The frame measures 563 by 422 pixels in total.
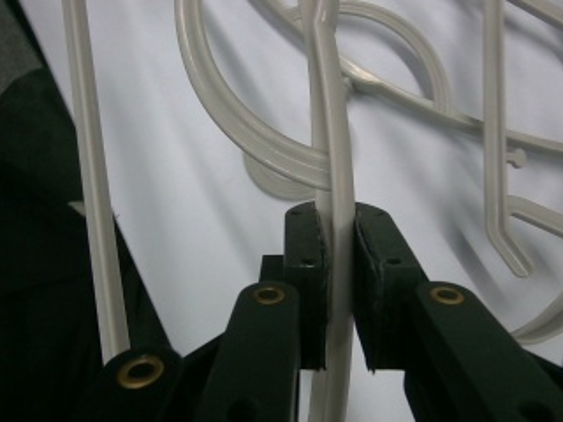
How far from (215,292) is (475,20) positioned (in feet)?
0.77

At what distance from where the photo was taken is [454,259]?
20.8 cm

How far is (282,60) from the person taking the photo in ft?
0.81

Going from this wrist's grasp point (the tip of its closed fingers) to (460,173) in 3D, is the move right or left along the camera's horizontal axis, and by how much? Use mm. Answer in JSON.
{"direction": "right", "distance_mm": 90}

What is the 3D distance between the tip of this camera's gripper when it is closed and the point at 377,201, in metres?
0.12

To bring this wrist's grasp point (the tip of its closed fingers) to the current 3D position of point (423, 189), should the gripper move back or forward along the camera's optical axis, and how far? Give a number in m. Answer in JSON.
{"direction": "forward", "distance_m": 0.107}

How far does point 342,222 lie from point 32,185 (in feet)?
1.02

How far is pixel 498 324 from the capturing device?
61 millimetres

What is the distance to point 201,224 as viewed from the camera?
0.23 m

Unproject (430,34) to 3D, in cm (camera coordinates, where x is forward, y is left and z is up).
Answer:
(23.9, -9.5, 11.3)

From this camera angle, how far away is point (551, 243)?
203mm

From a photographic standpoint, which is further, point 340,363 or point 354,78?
point 354,78

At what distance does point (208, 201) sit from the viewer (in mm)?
231

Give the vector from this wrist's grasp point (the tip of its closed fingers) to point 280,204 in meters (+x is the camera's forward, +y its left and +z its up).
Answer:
(0.114, 0.015, 0.010)

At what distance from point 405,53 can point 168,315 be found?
214 millimetres

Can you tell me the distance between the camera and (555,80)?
0.22 m

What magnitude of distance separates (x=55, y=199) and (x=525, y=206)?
335mm

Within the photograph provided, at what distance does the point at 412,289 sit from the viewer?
0.244ft

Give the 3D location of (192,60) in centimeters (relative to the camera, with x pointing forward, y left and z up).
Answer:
(10.6, 2.4, 4.2)

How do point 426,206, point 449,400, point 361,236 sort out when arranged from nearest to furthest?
point 449,400 < point 361,236 < point 426,206

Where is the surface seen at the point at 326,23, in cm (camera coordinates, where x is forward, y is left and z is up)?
(10.5, -1.3, 5.2)

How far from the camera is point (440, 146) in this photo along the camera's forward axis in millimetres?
223

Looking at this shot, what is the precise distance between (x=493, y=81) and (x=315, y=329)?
0.710 feet

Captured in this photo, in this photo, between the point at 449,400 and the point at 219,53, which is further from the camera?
the point at 219,53

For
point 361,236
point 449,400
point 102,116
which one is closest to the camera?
point 449,400

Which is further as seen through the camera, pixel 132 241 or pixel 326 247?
pixel 132 241

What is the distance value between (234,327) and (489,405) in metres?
0.04
